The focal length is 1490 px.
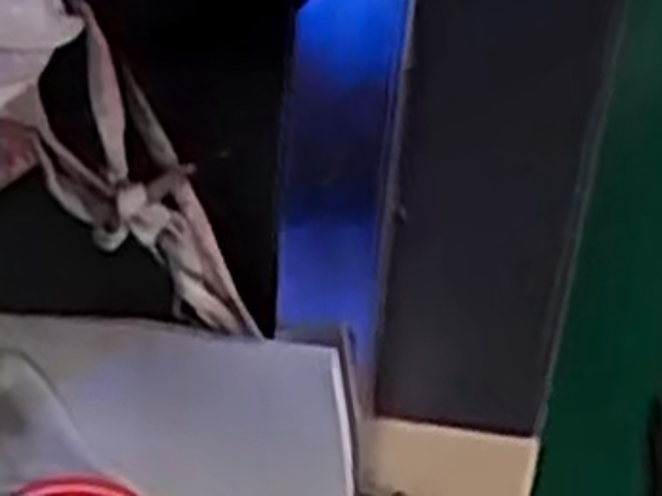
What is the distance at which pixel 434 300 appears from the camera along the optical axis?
0.606 metres

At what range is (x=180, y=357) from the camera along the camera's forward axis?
1.949 feet

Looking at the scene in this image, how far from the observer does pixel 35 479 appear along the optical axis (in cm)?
60.5

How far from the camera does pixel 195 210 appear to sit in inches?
20.60

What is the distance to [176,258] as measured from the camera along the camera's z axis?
20.92 inches

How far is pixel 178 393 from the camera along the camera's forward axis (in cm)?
60.9

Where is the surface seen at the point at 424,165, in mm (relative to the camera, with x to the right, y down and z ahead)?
(33, -30, 564)

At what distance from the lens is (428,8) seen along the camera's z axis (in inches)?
20.05

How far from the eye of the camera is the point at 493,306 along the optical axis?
0.614m

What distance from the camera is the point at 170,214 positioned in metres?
0.518
